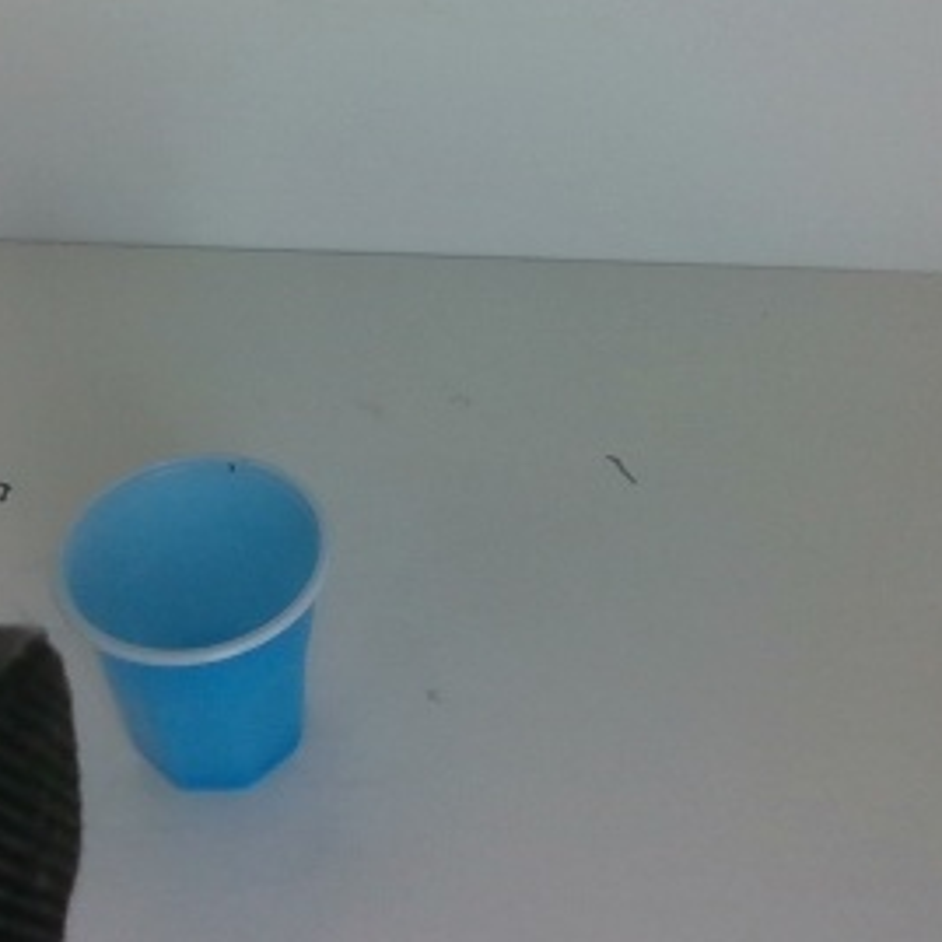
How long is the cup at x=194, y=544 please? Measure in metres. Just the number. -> 0.091
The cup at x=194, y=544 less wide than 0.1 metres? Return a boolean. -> true
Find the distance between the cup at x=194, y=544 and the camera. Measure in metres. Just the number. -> 0.450
